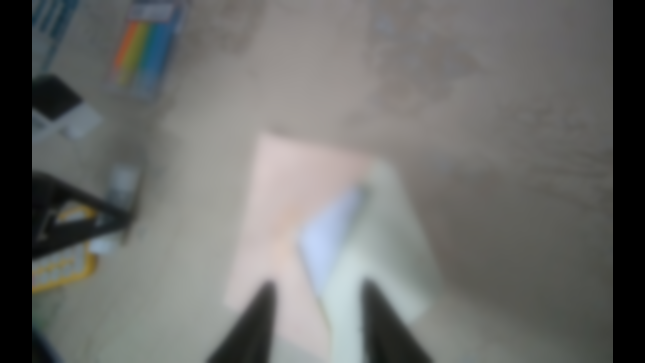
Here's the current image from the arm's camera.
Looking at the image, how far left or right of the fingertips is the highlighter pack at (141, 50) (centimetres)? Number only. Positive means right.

-23.4

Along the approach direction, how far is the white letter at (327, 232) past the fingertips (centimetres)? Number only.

7.6

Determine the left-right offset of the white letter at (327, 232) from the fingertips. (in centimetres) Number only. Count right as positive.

0.9

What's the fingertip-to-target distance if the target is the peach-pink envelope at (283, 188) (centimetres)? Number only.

11.4

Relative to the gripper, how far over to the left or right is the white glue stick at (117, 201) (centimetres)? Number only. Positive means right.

-23.7

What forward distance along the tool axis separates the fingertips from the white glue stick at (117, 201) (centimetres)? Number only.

14.6

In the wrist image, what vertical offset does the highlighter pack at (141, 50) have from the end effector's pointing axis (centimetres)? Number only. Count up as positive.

10.9

